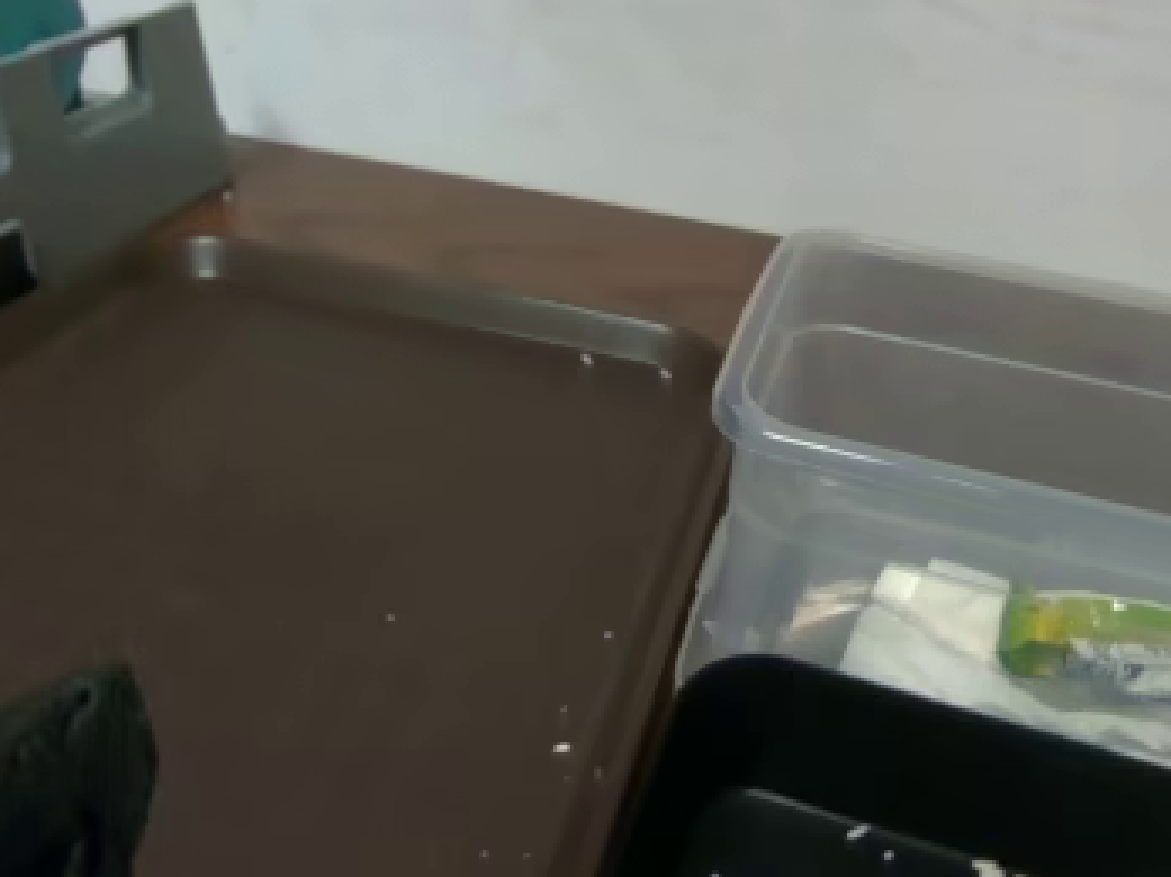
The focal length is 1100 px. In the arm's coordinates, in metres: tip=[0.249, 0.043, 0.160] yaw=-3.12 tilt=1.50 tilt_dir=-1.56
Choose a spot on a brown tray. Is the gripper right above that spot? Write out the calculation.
Brown tray: pixel (291, 477)
Spot straight below the gripper: below the picture
Error right in the picture ≈ -0.128 m
Error up in the picture ≈ 0.255 m
Picture right, in the arm's axes = (cos(yaw), sin(yaw)) = (cos(-3.12), sin(-3.12)) = (-1.000, -0.022)
Picture up, in the arm's axes = (-sin(yaw), cos(yaw)) = (0.022, -1.000)
Move = error right × picture right + error up × picture up = -0.128 × (-1.000, -0.022) + 0.255 × (0.022, -1.000) = (0.134, -0.252) m
Target = tip + move = (0.249, 0.043) + (0.134, -0.252) = (0.383, -0.209) m
Distance to move = √(0.134² + (-0.252)²) = 0.285 m
Lined up (within 0.02 m)? 0.285 ≥ 0.02, so no
